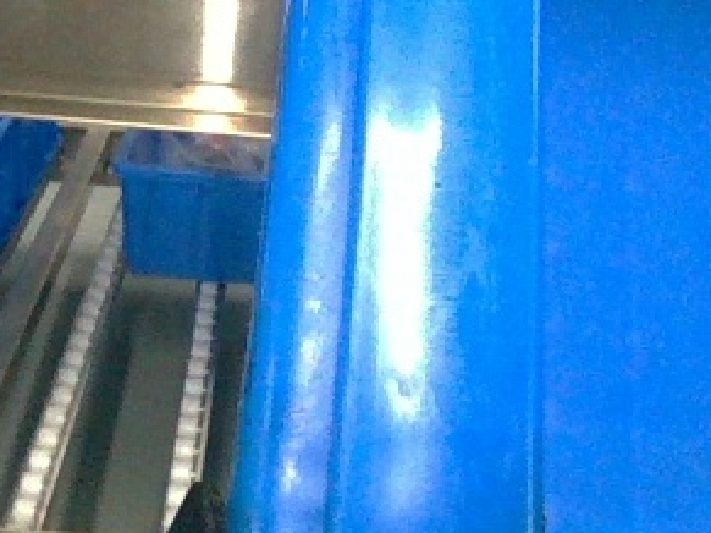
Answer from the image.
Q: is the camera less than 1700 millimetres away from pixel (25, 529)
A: yes
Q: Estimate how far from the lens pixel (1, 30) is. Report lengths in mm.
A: ~563 millimetres
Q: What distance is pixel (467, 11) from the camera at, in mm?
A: ~86 millimetres
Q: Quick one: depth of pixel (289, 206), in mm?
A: ~88 millimetres
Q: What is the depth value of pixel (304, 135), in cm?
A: ~9.0 centimetres
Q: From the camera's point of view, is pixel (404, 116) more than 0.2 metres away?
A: no
